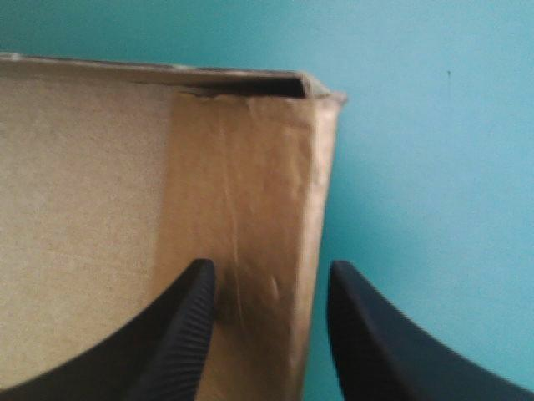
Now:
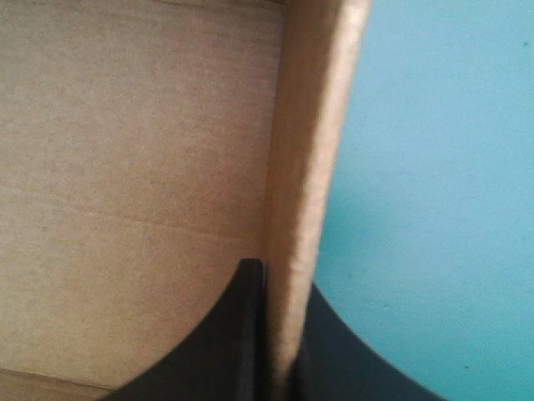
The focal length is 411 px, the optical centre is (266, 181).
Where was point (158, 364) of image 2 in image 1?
on the gripper
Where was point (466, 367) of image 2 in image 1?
hidden
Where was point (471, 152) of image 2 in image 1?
[378, 163]
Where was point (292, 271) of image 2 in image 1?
moved
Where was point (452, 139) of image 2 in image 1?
[363, 150]
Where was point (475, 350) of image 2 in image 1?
hidden
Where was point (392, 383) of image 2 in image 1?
on the gripper
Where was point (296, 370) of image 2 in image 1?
on the gripper
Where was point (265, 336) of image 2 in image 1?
on the gripper
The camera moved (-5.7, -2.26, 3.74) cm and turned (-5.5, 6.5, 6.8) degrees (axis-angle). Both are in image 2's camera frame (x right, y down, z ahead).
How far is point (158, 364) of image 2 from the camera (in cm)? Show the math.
Match in image 1: it moves with the camera, so can't triangulate
Depth ≈ 6.9 cm
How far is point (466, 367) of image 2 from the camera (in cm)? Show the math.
Match in image 1: hidden, so can't triangulate
Depth ≈ 18.7 cm
